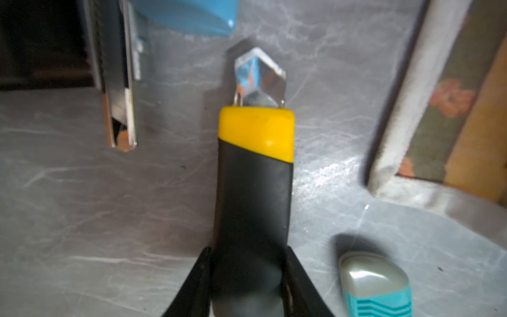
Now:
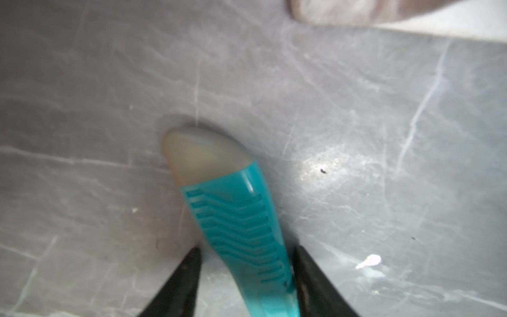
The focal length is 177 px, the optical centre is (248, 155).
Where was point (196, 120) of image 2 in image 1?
[354, 238]
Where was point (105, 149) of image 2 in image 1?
hidden
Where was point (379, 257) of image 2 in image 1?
out of view
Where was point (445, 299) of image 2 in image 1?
out of view
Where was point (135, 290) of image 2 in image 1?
out of view
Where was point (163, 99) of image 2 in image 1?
[333, 225]
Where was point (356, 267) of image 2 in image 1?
out of view
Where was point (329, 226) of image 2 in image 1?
[435, 304]
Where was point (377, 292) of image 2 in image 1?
out of view
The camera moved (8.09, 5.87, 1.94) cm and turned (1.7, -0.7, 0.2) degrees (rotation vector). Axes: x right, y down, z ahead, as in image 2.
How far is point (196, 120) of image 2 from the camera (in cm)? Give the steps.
Match in image 1: (354, 238)
Lens distortion: small
Corrected for the turn = (354, 238) rotated by (-1.7, 0.7, -0.2) degrees = (359, 245)
Shift in x = 359 - 196 = 163 px
Pixels from centre = 359 - 248 = 111 px
Depth = (focal length * move right - pixels from centre * move ahead) / shift = (177 * 8.09 - 111 * 1.94) / 163 = (1431.93 - 215.34) / 163 = 1216.59 / 163 = 7.5 cm
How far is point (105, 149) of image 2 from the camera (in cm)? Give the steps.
Match in image 1: hidden, so can't triangulate
Depth by eye ~ 7.7 cm
